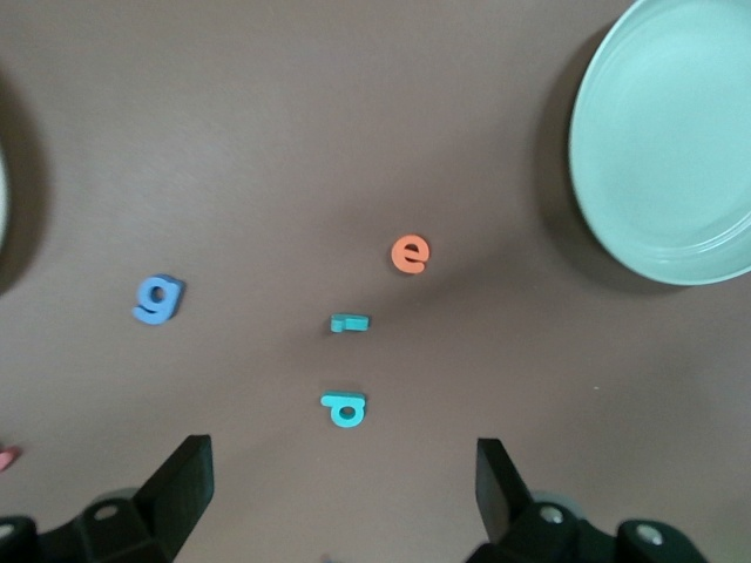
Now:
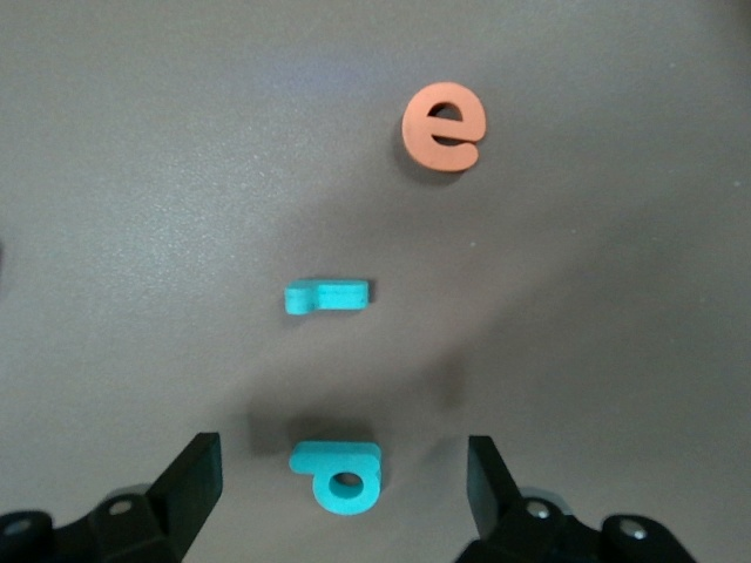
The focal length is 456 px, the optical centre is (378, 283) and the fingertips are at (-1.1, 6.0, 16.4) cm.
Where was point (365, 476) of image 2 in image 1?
[357, 409]
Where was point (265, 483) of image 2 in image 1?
[306, 410]
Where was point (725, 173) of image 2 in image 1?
[531, 282]
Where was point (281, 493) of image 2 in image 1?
[313, 415]
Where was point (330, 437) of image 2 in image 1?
[341, 389]
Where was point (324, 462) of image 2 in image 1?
[337, 401]
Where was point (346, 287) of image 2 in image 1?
[358, 320]
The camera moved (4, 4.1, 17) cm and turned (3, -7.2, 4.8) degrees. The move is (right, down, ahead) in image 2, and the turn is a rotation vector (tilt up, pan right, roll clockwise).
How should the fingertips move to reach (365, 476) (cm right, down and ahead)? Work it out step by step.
In image 1: (357, 409)
Lens distortion: small
With the camera's turn undone = (357, 409) rotated by (-3, 7.2, -4.8) degrees = (426, 435)
Parallax in x = 426 - 365 = 61 px
Pixels from centre = 426 - 378 = 48 px
Depth = (focal length * move right - pixels from centre * move ahead) / parallax = (456 * 4 - 48 * 17) / 61 = (1824 - 816) / 61 = 1008 / 61 = 16.5 cm
Right of the camera = (x - centre x) * depth / focal length = (365 - 378) * 16.5 / 456 = -0.5 cm
Down from the camera = (y - centre y) * depth / focal length = (476 - 283) * 16.5 / 456 = 7.0 cm
From the fingertips = (right, down, depth) - fingertips = (-0.5, 7.0, 16.5) - (-1.1, 6.0, 16.4) = (0.6, 1.0, 0.1) cm
Would the fingertips close on that exact spot? maybe
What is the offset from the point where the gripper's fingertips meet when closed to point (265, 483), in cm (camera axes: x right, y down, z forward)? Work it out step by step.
In image 1: (306, 410)
Lens distortion: small
With the camera's turn undone = (306, 410) rotated by (-3, 7.2, -4.8) degrees = (375, 438)
Parallax in x = 375 - 265 = 110 px
Pixels from centre = 375 - 378 = -3 px
Depth = (focal length * move right - pixels from centre * move ahead) / parallax = (456 * 4 - (-3) * 17) / 110 = (1824 - (-51)) / 110 = 1875 / 110 = 17.0 cm
Right of the camera = (x - centre x) * depth / focal length = (265 - 378) * 17.0 / 456 = -4.2 cm
Down from the camera = (y - centre y) * depth / focal length = (483 - 283) * 17.0 / 456 = 7.5 cm
From the fingertips = (right, down, depth) - fingertips = (-4.2, 7.5, 17.0) - (-1.1, 6.0, 16.4) = (-3.1, 1.5, 0.6) cm
Would the fingertips close on that exact spot? maybe
